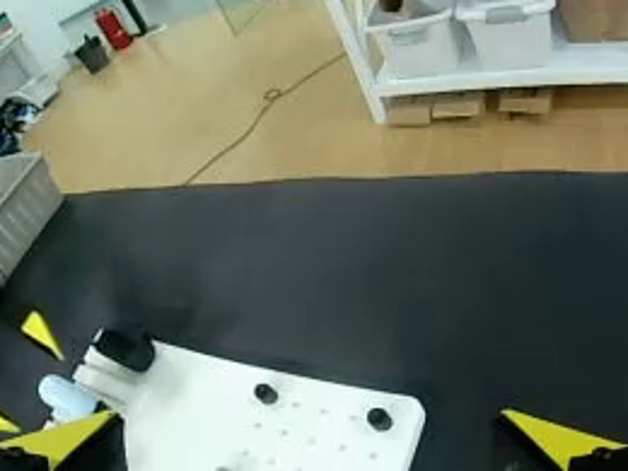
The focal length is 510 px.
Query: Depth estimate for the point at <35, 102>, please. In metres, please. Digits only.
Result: 3.78
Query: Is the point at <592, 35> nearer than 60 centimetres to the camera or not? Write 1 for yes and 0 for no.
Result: 0
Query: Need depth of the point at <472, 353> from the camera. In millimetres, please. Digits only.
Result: 291
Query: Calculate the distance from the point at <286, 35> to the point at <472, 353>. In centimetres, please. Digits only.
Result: 281
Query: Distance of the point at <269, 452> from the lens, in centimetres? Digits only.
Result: 29
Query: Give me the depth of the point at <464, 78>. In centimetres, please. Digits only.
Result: 154
